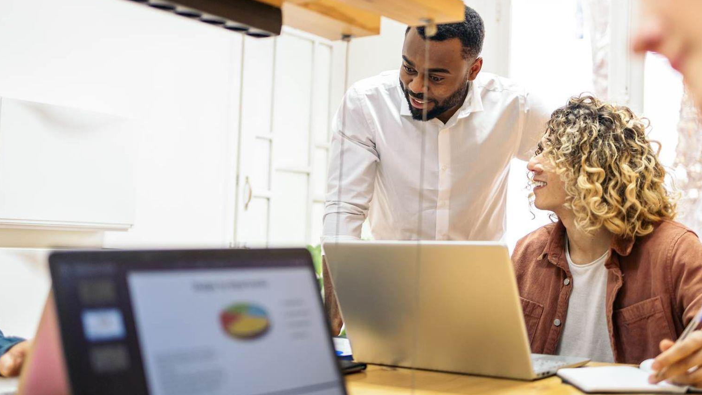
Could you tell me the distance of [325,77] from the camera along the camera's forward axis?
4.68 m

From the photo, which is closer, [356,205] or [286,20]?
[286,20]

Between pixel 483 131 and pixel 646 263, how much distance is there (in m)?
0.90

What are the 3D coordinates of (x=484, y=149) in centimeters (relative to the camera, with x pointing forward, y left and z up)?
(247, -43, 15)

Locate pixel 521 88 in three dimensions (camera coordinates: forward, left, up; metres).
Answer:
(2.52, -0.56, 0.36)

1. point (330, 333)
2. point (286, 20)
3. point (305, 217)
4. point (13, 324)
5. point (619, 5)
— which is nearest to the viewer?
point (330, 333)

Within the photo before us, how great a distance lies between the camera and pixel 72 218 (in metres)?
3.10

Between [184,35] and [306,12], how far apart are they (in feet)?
9.56

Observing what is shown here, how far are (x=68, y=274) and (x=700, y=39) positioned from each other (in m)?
0.48

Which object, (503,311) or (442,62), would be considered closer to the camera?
(503,311)

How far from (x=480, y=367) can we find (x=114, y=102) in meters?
2.62

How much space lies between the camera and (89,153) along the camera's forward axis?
125 inches

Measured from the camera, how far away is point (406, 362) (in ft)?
4.49

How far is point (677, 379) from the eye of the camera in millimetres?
1190

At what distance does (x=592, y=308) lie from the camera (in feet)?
5.72

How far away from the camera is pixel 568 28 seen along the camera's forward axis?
4001 mm

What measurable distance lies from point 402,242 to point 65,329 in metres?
0.74

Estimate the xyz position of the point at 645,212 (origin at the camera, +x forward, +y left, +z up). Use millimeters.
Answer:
(1719, -660, -34)

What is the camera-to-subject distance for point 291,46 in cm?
444

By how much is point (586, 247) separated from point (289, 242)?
9.03 ft

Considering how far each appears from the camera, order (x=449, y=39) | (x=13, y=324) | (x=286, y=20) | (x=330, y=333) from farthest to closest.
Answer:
(x=13, y=324)
(x=449, y=39)
(x=286, y=20)
(x=330, y=333)

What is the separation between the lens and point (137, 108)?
142 inches

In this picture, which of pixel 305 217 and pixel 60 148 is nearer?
pixel 60 148
